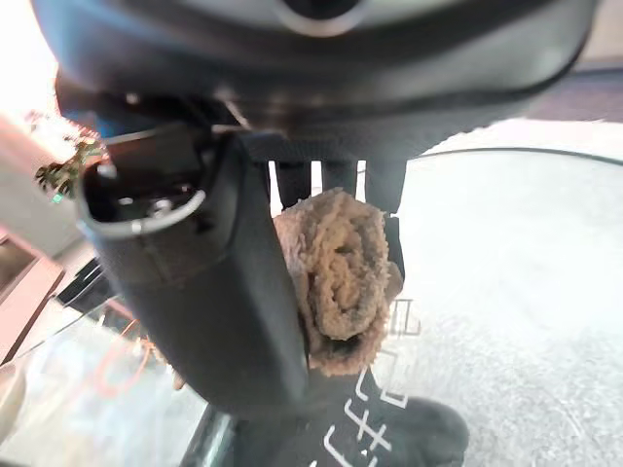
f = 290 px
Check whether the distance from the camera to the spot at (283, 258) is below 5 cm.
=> No
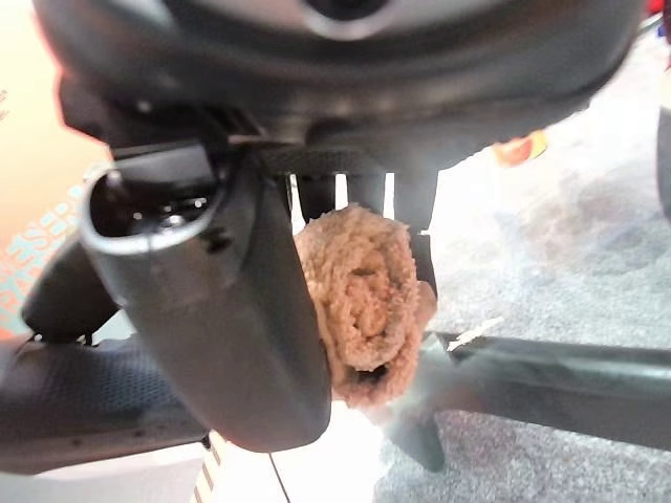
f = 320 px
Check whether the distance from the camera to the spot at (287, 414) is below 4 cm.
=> No
